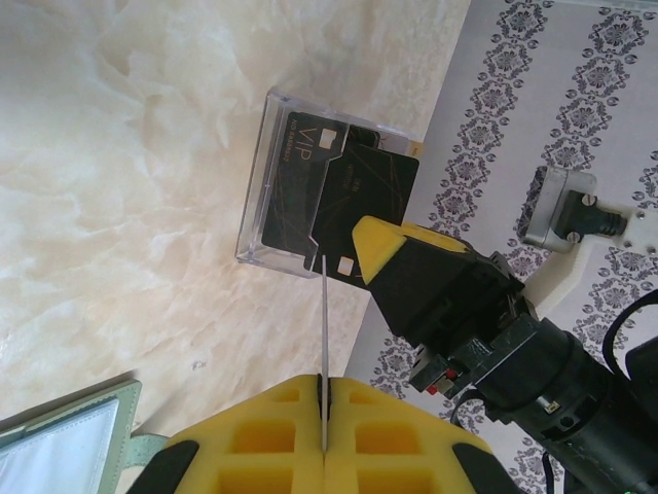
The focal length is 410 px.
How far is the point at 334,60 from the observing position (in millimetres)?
285

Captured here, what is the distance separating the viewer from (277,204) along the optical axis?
256 millimetres

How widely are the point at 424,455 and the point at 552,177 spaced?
0.178 m

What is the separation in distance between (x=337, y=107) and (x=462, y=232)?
1.416ft

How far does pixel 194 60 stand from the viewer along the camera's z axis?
6.87 inches

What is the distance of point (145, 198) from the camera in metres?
0.177

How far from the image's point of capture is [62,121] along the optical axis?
133 mm

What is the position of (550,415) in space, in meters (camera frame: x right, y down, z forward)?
(0.117, 0.085, 0.206)

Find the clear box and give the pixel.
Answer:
(269,185)

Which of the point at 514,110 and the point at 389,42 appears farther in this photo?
the point at 514,110

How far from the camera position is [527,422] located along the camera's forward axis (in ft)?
0.697

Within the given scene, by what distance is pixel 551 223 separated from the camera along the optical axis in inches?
7.73

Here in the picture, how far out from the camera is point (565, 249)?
19.8 centimetres

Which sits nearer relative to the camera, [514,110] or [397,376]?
[514,110]

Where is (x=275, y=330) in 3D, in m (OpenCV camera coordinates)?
(-0.042, 0.071, 0.360)

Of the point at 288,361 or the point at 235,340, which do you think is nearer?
the point at 235,340

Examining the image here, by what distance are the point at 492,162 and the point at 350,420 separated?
66.4 centimetres

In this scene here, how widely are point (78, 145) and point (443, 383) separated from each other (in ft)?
0.633
